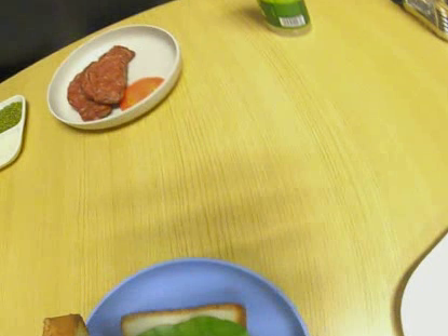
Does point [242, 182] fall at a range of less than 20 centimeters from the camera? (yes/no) no
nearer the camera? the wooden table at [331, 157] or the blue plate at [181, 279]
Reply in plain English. The closer one is the blue plate.
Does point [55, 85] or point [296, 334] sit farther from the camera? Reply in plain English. Probably point [55, 85].
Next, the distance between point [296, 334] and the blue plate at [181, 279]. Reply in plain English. Looks like 10.9 centimeters.
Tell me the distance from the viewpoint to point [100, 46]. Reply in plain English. Looks like 50.0 centimeters.
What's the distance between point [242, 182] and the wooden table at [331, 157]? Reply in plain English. About 9.3 centimeters, straight-line.
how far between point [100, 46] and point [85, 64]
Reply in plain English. About 4.3 centimeters, straight-line.
